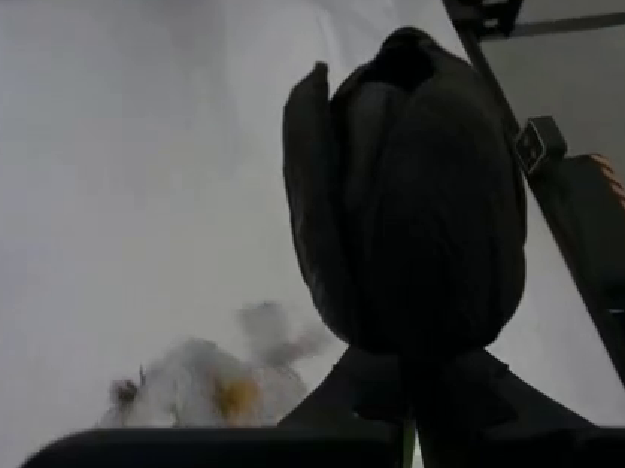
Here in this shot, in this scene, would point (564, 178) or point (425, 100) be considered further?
point (564, 178)

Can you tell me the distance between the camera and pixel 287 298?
17.82 inches

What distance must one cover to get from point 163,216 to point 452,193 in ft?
1.524

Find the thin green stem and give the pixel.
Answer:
(409, 455)

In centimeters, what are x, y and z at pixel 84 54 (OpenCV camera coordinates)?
(-27.6, -21.9, 62.6)

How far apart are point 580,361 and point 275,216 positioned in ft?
1.043

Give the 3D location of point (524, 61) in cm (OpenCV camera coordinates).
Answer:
(78.5, -63.8, 172.3)

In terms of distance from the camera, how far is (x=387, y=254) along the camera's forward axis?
7.5 cm

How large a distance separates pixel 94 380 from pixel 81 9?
1.617 feet

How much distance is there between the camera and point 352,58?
597 millimetres

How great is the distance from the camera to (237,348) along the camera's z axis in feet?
1.423

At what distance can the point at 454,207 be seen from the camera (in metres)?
0.073

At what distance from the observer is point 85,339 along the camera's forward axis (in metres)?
0.449

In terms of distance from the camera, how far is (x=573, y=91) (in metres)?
1.643

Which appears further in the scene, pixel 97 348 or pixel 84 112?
pixel 84 112

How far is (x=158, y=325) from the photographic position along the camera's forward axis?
45.0cm

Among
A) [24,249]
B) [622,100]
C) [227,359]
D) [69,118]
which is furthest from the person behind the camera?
[622,100]

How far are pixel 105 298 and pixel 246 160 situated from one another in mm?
196
